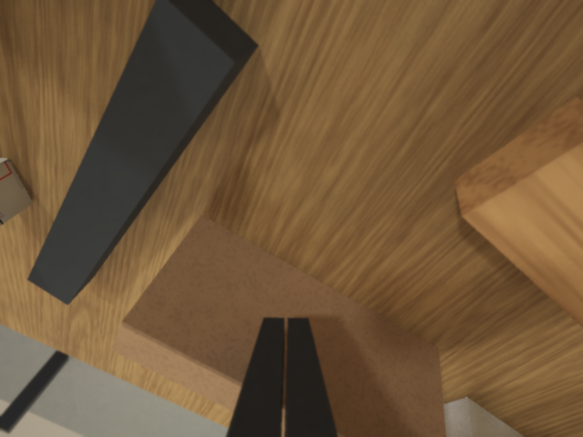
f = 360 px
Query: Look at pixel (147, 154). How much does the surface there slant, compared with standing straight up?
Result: roughly 90°
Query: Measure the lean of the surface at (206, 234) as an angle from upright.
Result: roughly 0°
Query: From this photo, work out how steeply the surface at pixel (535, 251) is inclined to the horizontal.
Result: roughly 0°
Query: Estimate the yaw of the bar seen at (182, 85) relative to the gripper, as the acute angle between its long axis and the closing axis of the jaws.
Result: roughly 50°
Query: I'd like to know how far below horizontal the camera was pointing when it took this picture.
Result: roughly 51°
